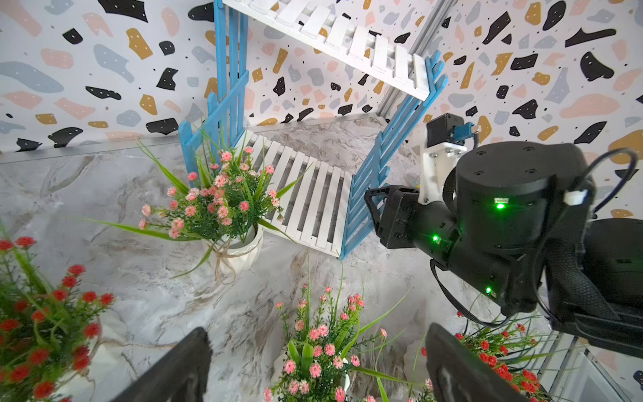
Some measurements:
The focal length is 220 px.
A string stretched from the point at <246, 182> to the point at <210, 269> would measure 18cm.
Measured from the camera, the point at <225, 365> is 31cm away.
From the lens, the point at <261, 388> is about 31cm away.
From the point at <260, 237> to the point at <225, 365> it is 17cm.
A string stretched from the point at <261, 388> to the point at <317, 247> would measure 21cm.
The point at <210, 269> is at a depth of 36cm.
